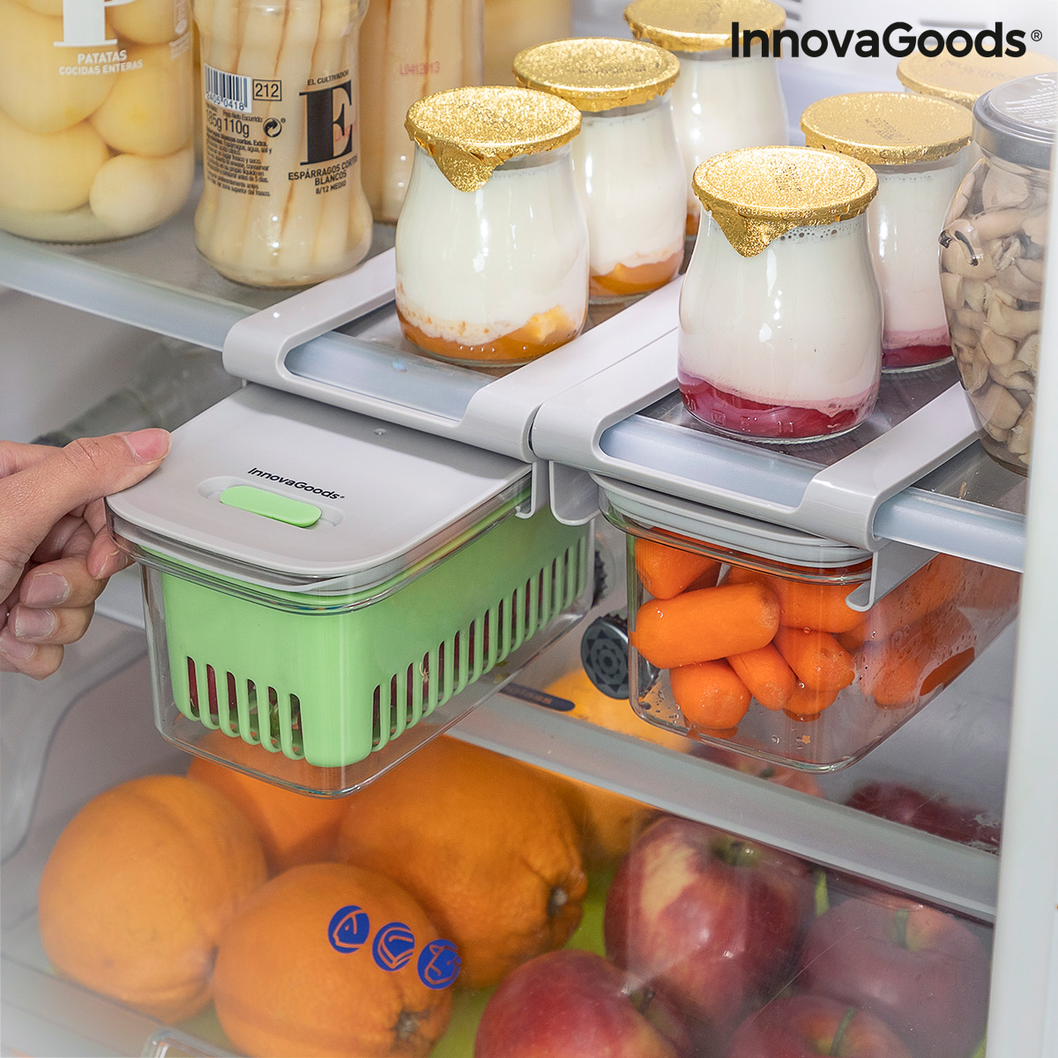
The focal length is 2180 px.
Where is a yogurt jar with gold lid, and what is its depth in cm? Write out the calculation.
Pixel: (782, 296)
Edge pixels: (776, 443), (786, 148)
Apparent span = √((786 − 776)² + (443 − 148)²) = 295 px
Physical span ≈ 8.6 cm
Depth = focal length × physical span / apparent span = 2180 × 8.6 / 295 = 63.6 cm
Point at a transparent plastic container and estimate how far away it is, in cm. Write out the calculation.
Pixel: (338, 586)
Edge pixels: (147, 599), (587, 569)
Apparent span = √((587 − 147)² + (599 − 569)²) = 441 px
Physical span ≈ 13.8 cm
Depth = focal length × physical span / apparent span = 2180 × 13.8 / 441 = 68.2 cm
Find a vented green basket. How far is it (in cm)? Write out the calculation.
Pixel: (355, 640)
Edge pixels: (159, 688), (584, 586)
Apparent span = √((584 − 159)² + (688 − 586)²) = 437 px
Physical span ≈ 13.8 cm
Depth = focal length × physical span / apparent span = 2180 × 13.8 / 437 = 68.8 cm
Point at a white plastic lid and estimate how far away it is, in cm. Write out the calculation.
Pixel: (323, 474)
Edge pixels: (110, 499), (525, 487)
Apparent span = √((525 − 110)² + (499 − 487)²) = 415 px
Physical span ≈ 12.9 cm
Depth = focal length × physical span / apparent span = 2180 × 12.9 / 415 = 67.8 cm
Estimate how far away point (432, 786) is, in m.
0.798
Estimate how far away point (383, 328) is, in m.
0.731
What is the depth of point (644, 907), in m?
0.773
